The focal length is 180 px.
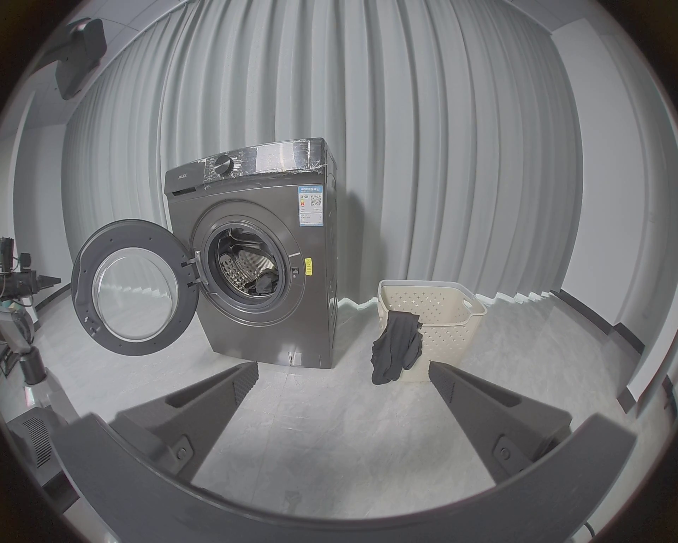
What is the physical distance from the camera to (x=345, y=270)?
1.174 meters

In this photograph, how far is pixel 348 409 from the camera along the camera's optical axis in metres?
0.572

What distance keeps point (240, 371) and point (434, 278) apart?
128.7 centimetres

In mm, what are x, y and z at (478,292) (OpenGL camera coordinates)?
(1072, -169, -1205)

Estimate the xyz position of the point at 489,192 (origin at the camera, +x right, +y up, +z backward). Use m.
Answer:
(0.941, 0.493, -0.903)

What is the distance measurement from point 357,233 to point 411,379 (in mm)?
798

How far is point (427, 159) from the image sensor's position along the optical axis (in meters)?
0.874

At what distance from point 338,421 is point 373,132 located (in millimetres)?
1308

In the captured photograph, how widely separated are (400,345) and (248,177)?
675mm

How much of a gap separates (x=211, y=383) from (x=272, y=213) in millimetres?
508

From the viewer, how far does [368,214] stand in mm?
999

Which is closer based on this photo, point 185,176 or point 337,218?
point 185,176

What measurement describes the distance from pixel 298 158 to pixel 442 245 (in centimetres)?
100.7

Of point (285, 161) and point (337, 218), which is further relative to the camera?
point (337, 218)

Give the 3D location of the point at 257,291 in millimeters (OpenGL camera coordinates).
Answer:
(-341, -87, -716)

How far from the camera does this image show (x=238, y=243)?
2.810 feet

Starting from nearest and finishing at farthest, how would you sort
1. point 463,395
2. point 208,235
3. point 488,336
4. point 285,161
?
point 463,395 < point 285,161 < point 208,235 < point 488,336

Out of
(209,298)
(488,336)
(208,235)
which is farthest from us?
(488,336)

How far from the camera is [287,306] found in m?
0.616

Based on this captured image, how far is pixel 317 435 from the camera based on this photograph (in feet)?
1.571

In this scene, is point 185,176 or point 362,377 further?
point 362,377

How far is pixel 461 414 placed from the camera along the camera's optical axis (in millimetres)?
62

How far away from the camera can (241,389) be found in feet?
0.263
